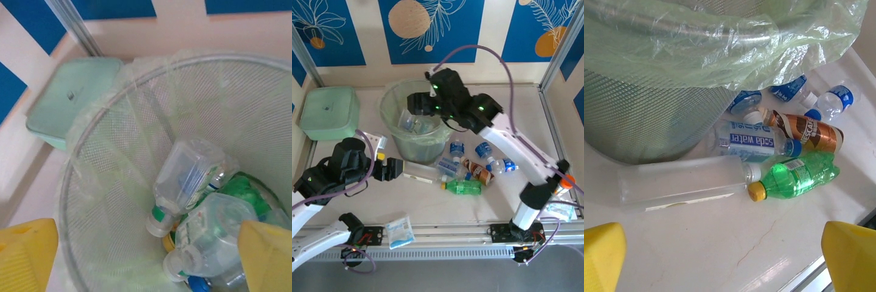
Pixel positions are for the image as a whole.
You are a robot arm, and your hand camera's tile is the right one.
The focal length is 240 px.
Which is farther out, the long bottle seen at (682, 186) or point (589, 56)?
long bottle seen at (682, 186)

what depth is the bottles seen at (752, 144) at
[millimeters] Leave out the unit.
370

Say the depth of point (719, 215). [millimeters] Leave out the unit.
366

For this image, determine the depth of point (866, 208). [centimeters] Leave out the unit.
47.7

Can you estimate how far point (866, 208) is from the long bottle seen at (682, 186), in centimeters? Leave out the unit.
37.1

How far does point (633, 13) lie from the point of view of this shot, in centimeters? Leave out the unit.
9.9

